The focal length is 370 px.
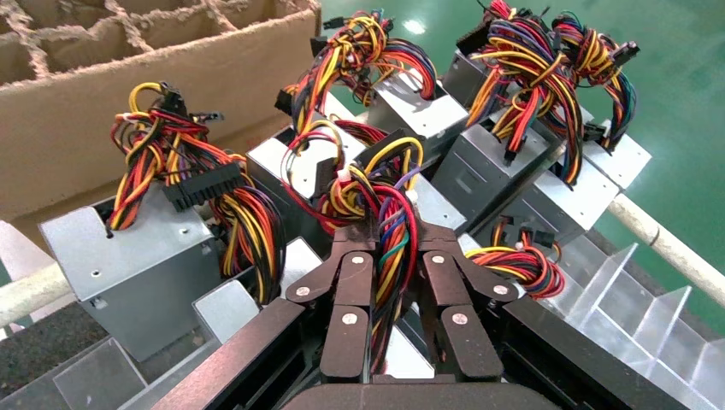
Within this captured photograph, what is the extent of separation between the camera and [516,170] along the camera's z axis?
33.2 centimetres

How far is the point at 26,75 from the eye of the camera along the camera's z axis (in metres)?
0.368

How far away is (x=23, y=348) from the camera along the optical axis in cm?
31.4

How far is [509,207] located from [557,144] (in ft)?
0.267

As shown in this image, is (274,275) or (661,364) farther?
(661,364)

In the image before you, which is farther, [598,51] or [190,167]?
[598,51]

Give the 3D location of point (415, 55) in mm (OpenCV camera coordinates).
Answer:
(46, -143, 346)

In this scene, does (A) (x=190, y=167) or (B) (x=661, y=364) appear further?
(B) (x=661, y=364)

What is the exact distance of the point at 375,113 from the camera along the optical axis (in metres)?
0.378

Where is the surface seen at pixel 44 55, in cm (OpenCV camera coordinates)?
(-30.3, -14.6, 34.9)

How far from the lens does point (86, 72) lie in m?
0.317

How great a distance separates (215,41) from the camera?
37.3 centimetres

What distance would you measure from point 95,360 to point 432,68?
400 mm

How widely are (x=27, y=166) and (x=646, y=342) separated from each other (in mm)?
638

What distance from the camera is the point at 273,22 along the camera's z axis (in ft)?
1.337

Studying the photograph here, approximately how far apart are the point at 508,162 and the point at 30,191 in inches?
17.87

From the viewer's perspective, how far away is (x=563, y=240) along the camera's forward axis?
33.3cm
